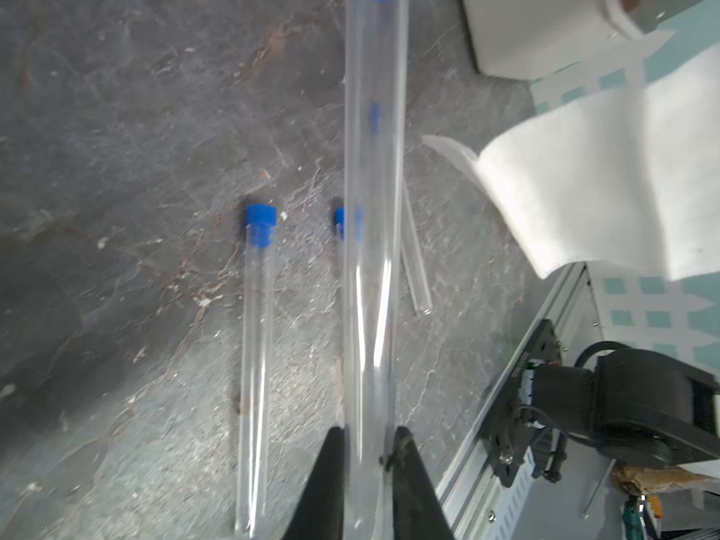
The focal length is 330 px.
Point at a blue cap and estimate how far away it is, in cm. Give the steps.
Location: (261, 214)
Opposite edges: (261, 204), (261, 247)
Size in the image = 247 - 204 = 43 px
True size ≈ 2.2 cm
Distance from the camera = focal length · true size / size in the image = 330 · 2.2 / 43 = 16.9 cm
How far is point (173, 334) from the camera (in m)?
0.15
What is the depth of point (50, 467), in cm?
12.2
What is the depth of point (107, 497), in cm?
13.1
